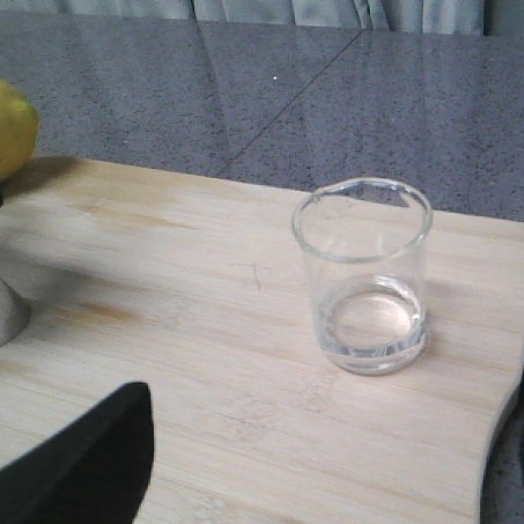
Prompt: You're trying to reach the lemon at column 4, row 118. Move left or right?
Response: left

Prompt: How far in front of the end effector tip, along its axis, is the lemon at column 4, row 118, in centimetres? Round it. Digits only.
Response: 23

